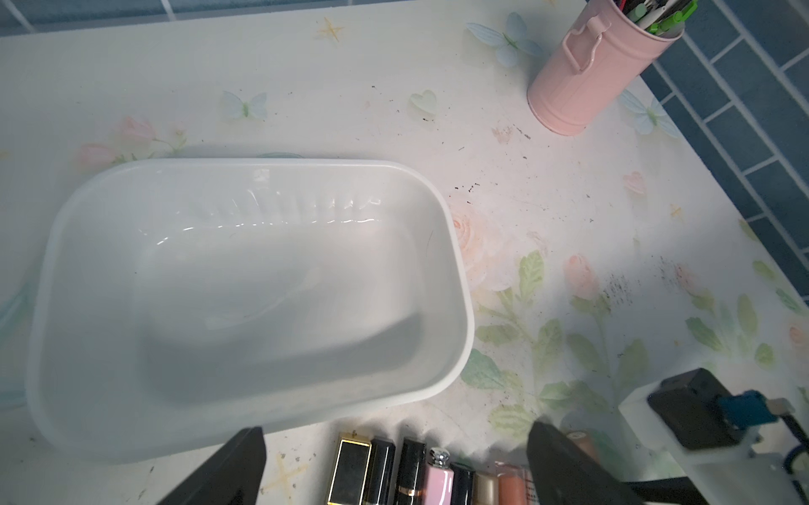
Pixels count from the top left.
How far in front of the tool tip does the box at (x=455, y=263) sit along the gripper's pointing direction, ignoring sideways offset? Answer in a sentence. The forward distance from the fingertips along the gripper's axis to the box at (x=455, y=263) is 12.6 centimeters.
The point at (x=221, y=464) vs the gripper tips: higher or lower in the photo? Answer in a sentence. In the photo, the point at (x=221, y=464) appears lower than the gripper tips.
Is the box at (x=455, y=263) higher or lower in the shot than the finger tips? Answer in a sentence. The box at (x=455, y=263) is higher in the shot.
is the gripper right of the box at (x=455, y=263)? nope
